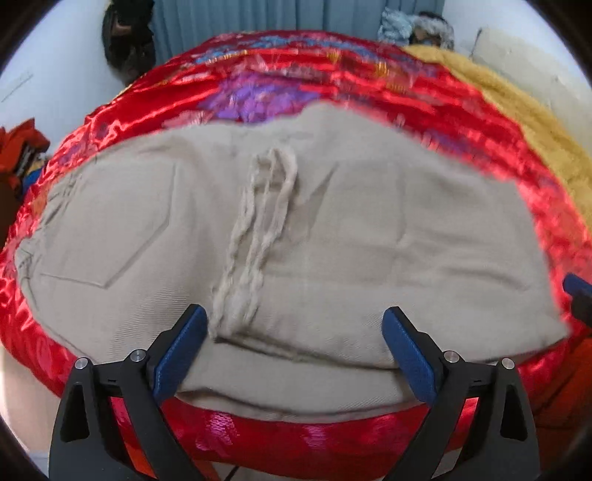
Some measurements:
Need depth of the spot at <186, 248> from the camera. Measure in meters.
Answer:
I'd say 0.132m.
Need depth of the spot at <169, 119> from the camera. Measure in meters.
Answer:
I'd say 0.269m.
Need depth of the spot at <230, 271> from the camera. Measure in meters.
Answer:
I'd say 0.126m.
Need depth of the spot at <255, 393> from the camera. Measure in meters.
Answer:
I'd say 0.097m.
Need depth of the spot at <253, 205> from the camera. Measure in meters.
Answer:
I'd say 0.158m.
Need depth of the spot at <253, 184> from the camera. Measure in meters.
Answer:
I'd say 0.170m.
